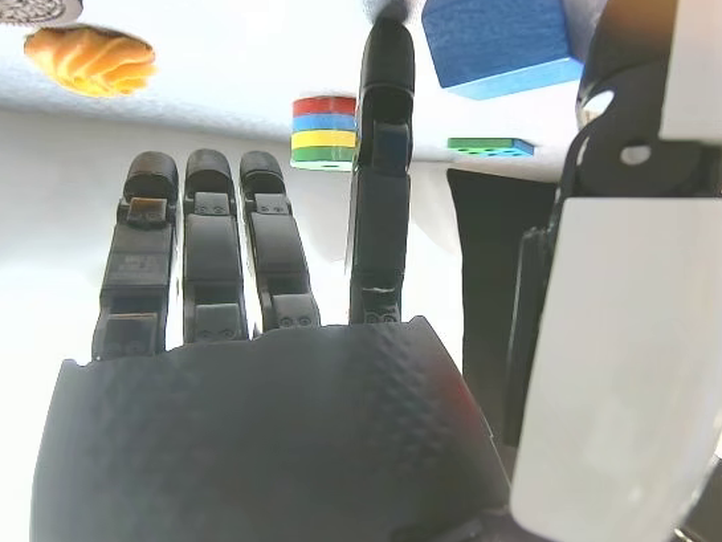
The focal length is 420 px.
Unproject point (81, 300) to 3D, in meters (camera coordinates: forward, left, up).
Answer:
(0.312, 0.206, -0.021)

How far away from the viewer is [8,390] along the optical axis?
288mm

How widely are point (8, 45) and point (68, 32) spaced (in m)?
0.035

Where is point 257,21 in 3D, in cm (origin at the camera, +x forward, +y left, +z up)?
(15.0, 3.5, 8.5)

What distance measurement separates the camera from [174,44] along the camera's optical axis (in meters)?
0.169

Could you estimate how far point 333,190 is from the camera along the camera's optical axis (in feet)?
1.480

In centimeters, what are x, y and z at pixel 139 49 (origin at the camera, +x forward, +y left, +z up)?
(16.3, 8.2, 8.2)

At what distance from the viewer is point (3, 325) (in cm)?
28.3

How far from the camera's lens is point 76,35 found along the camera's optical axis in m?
0.147

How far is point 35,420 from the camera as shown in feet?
0.984

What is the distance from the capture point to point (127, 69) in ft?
0.536

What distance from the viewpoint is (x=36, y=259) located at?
293 millimetres

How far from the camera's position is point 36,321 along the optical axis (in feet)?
0.969
